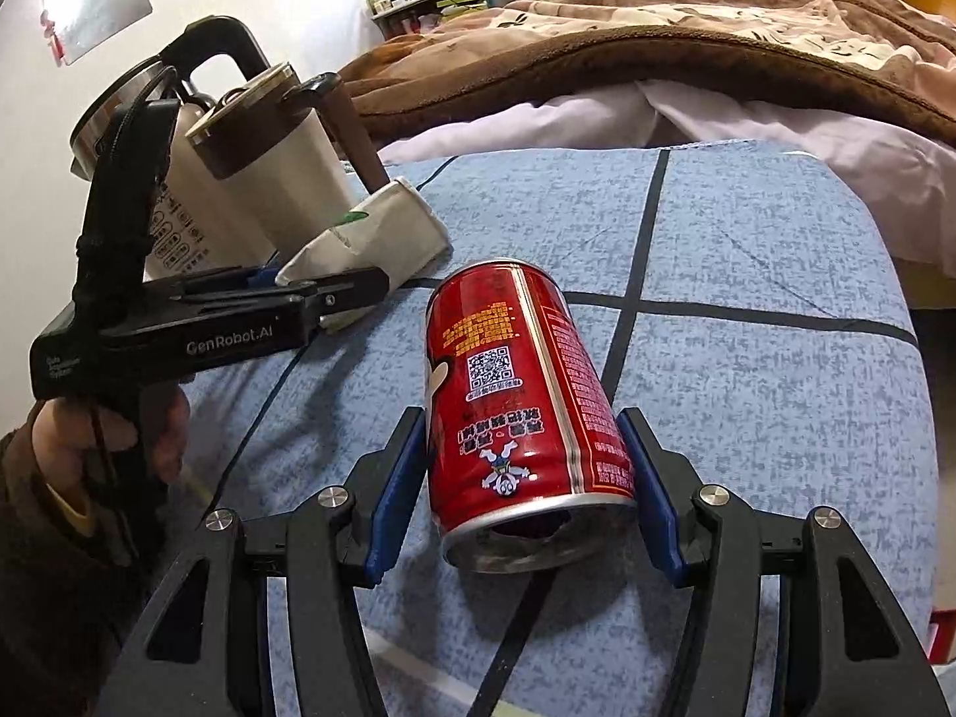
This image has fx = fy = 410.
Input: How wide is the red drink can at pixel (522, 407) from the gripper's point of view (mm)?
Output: Close to 47 mm.
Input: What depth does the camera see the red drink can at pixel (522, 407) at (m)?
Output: It's 0.092 m away.
